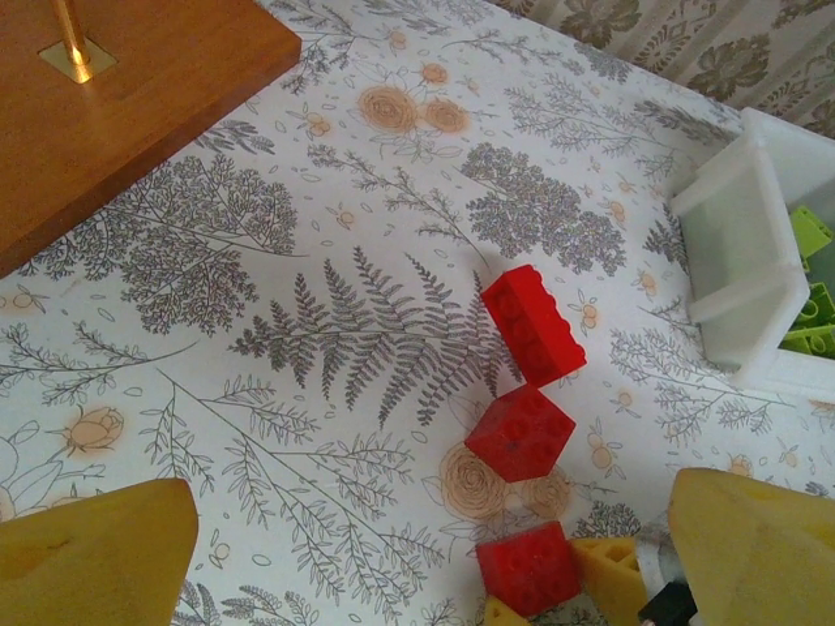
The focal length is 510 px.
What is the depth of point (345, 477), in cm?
23.8
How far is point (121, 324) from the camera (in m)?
0.232
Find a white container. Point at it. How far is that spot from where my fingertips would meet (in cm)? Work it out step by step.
Where the fingertips would meet: at (431, 499), depth ~ 9.4 cm
White container: at (763, 264), depth ~ 30.8 cm
Forward = object depth - fingertip depth = 30.8 - 9.4 = 21.4 cm
Right of the fingertips ~ 20.7 cm
Down from the fingertips ~ -6.5 cm
Straight-line distance = sqrt(forward**2 + right**2 + down**2) = sqrt(21.4**2 + 20.7**2 + (-6.5)**2) = 30.5 cm
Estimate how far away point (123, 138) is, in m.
0.248
